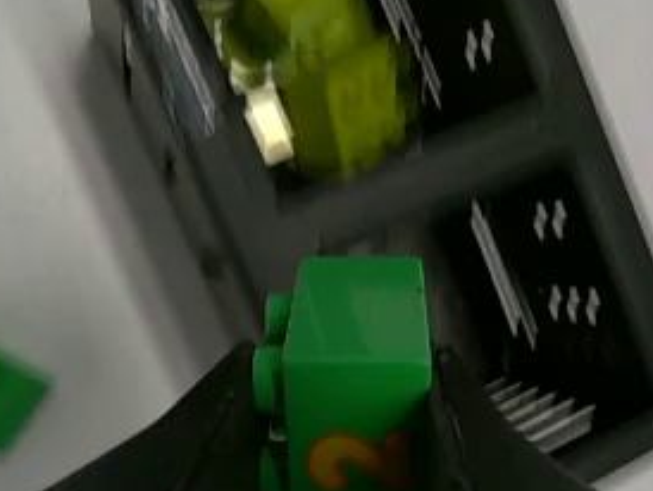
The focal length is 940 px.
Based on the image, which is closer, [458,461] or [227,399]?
[458,461]

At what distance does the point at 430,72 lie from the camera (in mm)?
293

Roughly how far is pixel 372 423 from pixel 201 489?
3.7 centimetres

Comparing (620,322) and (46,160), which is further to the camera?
(46,160)

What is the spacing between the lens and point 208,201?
8.81 inches

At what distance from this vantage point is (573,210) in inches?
9.90

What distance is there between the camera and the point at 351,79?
28.8 centimetres

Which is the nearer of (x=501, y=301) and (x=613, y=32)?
(x=501, y=301)

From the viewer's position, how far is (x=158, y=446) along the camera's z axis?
100mm

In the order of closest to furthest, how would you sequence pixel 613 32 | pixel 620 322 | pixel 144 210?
pixel 620 322, pixel 144 210, pixel 613 32

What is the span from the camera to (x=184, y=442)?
4.00 inches

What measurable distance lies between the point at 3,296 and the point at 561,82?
0.683 feet

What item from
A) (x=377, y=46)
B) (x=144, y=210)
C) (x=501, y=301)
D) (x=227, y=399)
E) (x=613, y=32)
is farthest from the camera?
(x=613, y=32)

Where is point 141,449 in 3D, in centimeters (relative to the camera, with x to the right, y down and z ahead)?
(-1.9, 2.2, 10.0)

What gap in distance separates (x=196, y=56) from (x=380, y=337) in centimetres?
11.8

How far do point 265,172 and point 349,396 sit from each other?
0.363ft

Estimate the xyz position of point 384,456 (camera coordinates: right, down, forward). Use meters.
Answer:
(0.008, 0.028, 0.123)

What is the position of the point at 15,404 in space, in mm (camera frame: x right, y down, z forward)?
(-106, 54, 324)

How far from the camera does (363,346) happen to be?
12.2 cm

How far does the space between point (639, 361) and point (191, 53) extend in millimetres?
143

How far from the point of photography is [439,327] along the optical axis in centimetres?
34.3

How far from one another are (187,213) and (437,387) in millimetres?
239

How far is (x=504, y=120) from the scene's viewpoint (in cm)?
23.6
